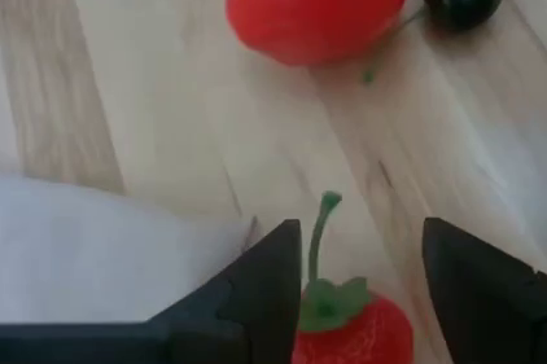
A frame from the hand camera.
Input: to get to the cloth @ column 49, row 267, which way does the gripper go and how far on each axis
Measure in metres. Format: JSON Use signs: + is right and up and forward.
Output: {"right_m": -0.113, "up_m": -0.036, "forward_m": 0.036}
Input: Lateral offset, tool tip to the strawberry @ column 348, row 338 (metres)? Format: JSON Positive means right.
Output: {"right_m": -0.005}
